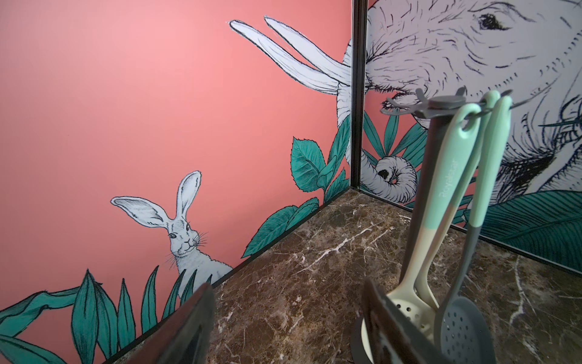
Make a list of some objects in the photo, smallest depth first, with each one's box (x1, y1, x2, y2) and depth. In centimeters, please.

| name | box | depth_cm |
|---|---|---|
| cream slotted spoon | [387, 103, 481, 342] | 16.2 |
| gray slotted spoon | [434, 96, 512, 364] | 26.0 |

